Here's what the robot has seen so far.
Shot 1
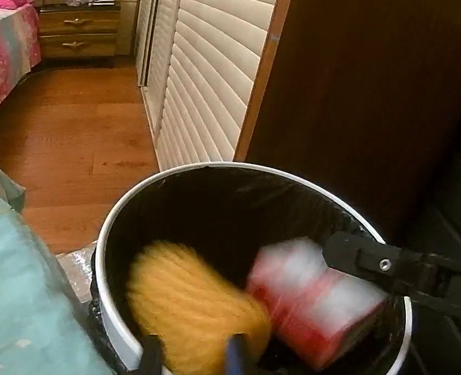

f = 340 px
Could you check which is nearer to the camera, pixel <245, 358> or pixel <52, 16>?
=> Pixel <245, 358>.
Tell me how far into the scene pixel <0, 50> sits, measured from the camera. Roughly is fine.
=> 0.97 m.
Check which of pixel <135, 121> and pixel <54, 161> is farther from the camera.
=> Pixel <135, 121>.
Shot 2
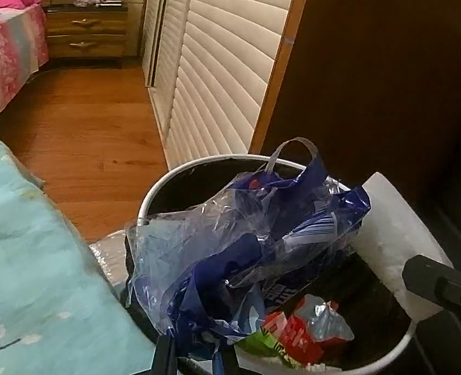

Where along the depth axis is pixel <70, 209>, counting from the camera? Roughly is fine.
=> 0.92 m.
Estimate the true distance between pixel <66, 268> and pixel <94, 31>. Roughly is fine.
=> 1.94 m.
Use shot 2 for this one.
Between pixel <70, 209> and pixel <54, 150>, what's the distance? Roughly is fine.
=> 0.35 m.
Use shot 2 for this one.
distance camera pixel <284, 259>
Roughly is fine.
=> 0.10 m.
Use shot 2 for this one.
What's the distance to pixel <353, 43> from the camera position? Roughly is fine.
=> 0.28 m.
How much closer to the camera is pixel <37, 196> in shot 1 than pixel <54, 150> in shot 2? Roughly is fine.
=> 0.22 m.
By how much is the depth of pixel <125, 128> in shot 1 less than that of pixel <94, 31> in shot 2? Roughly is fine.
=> 0.38 m.
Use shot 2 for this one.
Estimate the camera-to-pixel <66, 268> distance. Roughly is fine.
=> 0.18 m.
